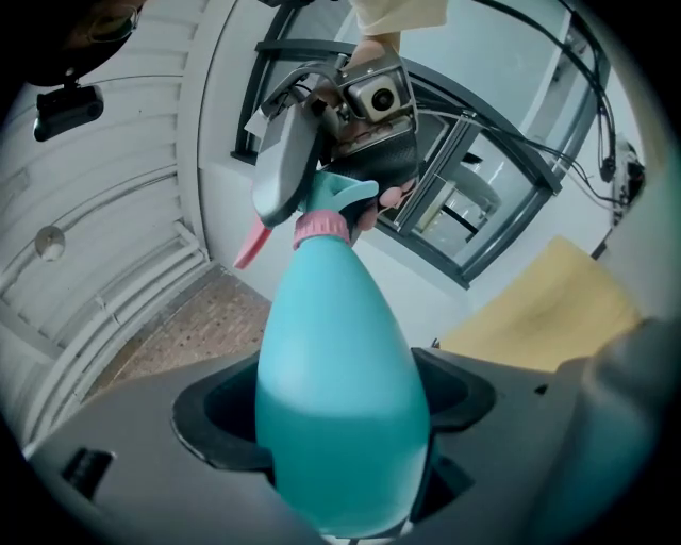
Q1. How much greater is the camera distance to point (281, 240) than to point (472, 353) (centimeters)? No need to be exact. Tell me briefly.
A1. Roughly 65 cm.

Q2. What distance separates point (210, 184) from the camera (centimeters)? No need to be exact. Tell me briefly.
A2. It's roughly 103 cm from the lens.

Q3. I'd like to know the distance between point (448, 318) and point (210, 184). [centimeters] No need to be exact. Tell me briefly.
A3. They're about 207 cm apart.

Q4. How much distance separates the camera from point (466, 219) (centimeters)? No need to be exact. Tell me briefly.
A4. It's roughly 175 cm from the lens.

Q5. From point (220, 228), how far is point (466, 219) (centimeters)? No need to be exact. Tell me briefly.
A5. Approximately 285 cm.

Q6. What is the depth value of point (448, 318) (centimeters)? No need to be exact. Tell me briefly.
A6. It's about 92 cm away.

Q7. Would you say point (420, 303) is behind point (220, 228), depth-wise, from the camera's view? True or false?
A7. false

